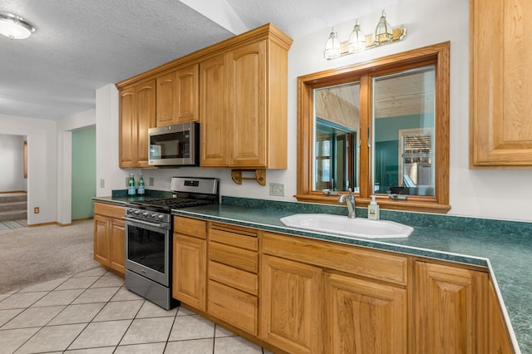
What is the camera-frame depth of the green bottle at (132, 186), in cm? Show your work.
Opposite edges: (132, 173), (131, 196)
Physical size across the view ≈ 31.1 cm
Size in the image = √((132 − 131)² + (196 − 173)²) = 23 px
Focal length ≈ 270 px
Depth = focal length × physical size / size in the image = 270 × 31.1 / 23 = 365.1 cm
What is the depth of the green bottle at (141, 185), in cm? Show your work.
Opposite edges: (141, 173), (140, 195)
Physical size across the view ≈ 30.1 cm
Size in the image = √((141 − 140)² + (195 − 173)²) = 22 px
Depth = focal length × physical size / size in the image = 270 × 30.1 / 22 = 369.4 cm
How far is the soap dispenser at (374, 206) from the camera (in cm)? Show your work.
Opposite edges: (373, 194), (373, 220)
Physical size across the view ≈ 17.7 cm
Size in the image = 220 − 194 = 26 px
Depth = focal length × physical size / size in the image = 270 × 17.7 / 26 = 183.8 cm
